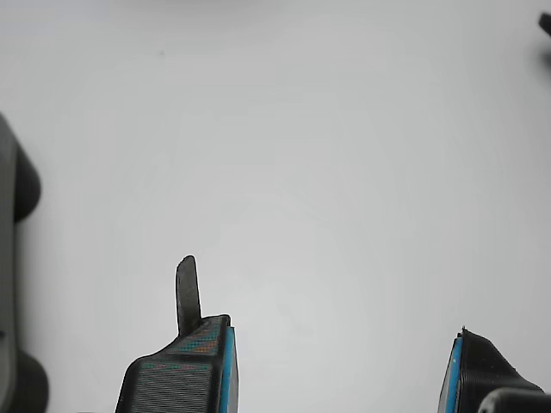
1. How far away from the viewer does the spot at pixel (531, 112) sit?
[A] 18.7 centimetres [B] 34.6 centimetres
[B]
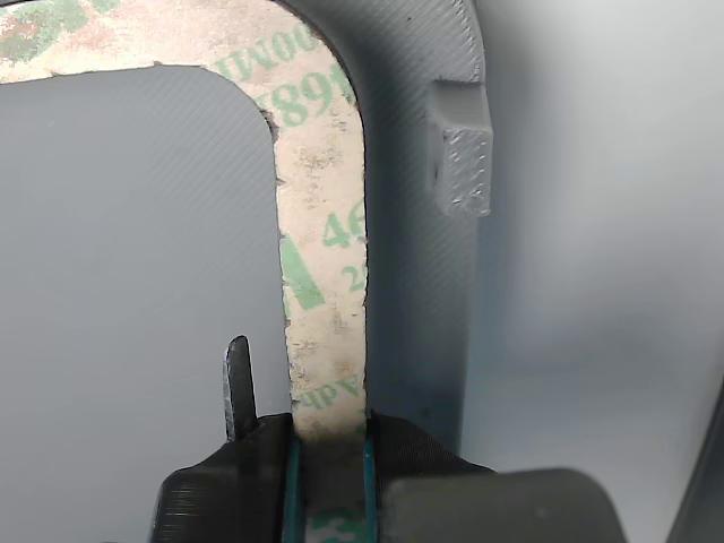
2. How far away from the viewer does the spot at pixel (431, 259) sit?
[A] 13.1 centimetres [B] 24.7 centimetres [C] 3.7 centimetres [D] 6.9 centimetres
[A]
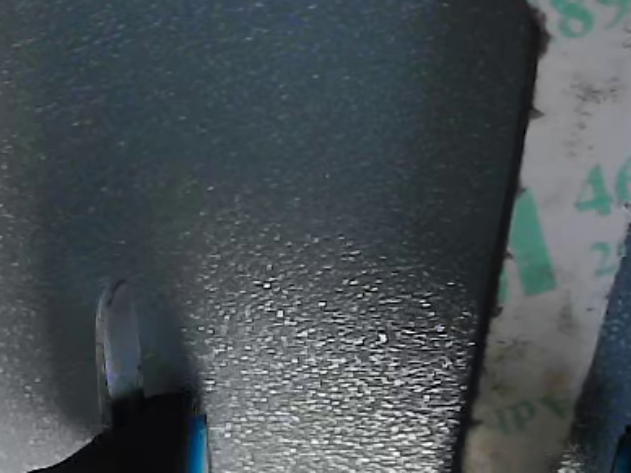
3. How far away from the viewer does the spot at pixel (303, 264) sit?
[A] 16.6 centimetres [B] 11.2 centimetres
[B]
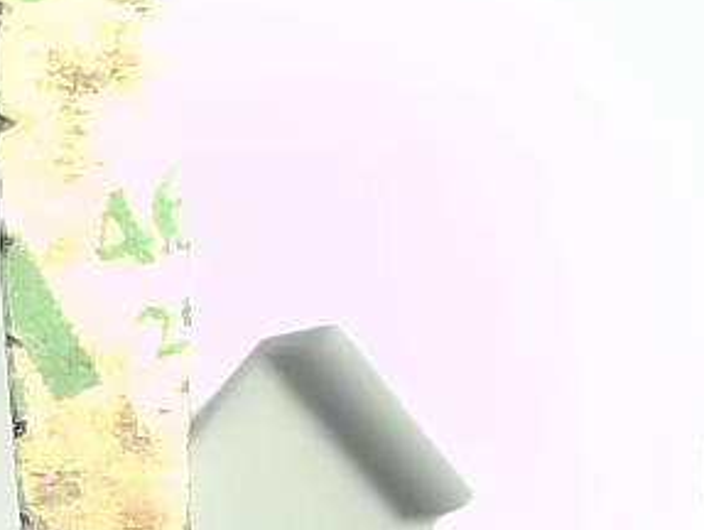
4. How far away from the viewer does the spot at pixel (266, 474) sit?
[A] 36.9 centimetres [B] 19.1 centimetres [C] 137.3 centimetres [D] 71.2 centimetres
[A]
